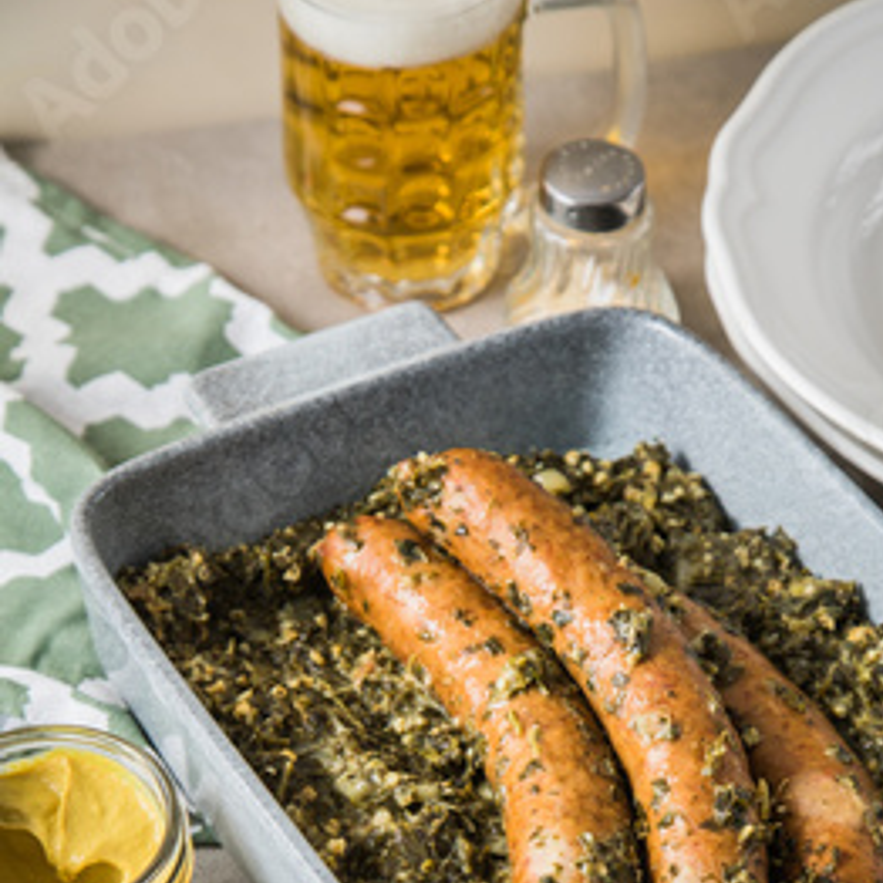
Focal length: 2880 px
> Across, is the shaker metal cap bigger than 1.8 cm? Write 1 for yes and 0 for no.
1
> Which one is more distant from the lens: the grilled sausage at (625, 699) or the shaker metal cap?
shaker metal cap
